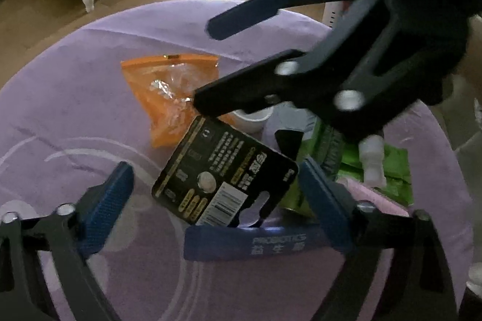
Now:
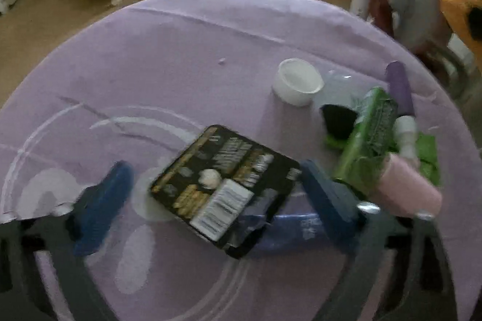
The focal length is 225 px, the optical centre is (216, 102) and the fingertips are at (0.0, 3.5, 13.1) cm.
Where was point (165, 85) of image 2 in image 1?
[115, 113]
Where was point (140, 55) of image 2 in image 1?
[92, 81]
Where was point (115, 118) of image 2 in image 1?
[68, 150]
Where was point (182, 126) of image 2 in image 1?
[130, 157]
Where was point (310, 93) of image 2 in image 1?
[260, 120]
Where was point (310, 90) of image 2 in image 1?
[259, 118]
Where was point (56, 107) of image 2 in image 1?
[15, 139]
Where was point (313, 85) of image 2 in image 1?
[262, 113]
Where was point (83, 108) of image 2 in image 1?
[38, 140]
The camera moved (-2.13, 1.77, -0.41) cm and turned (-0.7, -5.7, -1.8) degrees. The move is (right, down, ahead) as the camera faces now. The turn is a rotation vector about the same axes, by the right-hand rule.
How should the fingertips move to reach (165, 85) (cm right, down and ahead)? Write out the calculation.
Match in image 1: (115, 113)
Lens distortion: too large to triangulate
Estimated depth ≈ 16.3 cm
Right of the camera = (x - centre x) × depth / focal length = (165 - 216) × 16.3 / 225 = -3.7 cm
Down from the camera = (y - centre y) × depth / focal length = (85 - 102) × 16.3 / 225 = -1.2 cm
From the fingertips = (right, down, depth) - fingertips = (-3.7, -1.2, 16.3) - (0.0, 3.5, 13.1) = (-3.7, -4.7, 3.2) cm
Is that point where the fingertips would close? no
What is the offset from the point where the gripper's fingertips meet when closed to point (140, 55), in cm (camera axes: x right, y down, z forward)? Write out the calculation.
Match in image 1: (92, 81)
Lens distortion: significant, but it mostly cancels in the depth
With the camera's turn undone = (92, 81) rotated by (0.7, 5.7, 1.8) degrees = (120, 76)
Shift in y = 76 - 55 = 21 px
Pixels from centre = 76 - 102 = -26 px
Depth = (focal length × move down - pixels from centre × move ahead) / shift = (225 × 1.77 - (-26) × (-0.41)) / 21 = (398.25 - 10.66) / 21 = 387.59 / 21 = 18.5 cm
Right of the camera ≈ -6.6 cm
Down from the camera ≈ -4.0 cm
From the fingertips = (right, down, depth) - fingertips = (-6.6, -4.0, 18.5) - (0.0, 3.5, 13.1) = (-6.6, -7.5, 5.4) cm
Is that point where the fingertips would close? no
